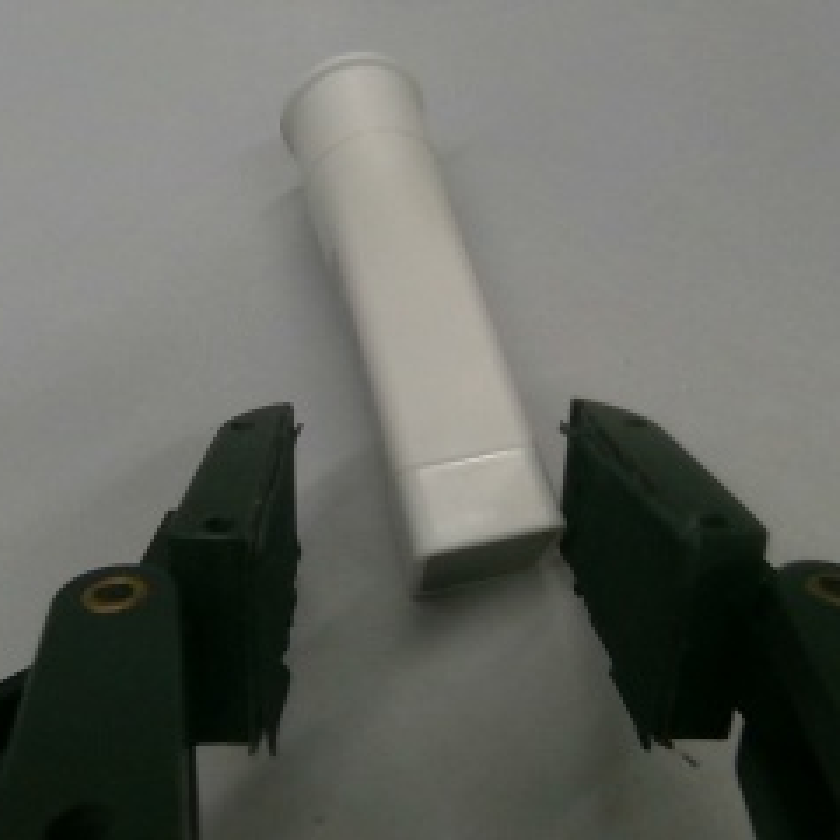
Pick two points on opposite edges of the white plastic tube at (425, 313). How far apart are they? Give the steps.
Actual size: about 1.9 cm
Endpoints: (359, 333), (480, 298)
Size in pixels = sqrt((480 - 359)^2 + (333 - 298)^2) = 126 px
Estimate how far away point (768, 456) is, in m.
0.12
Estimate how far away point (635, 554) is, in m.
0.08
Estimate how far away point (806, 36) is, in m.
0.17
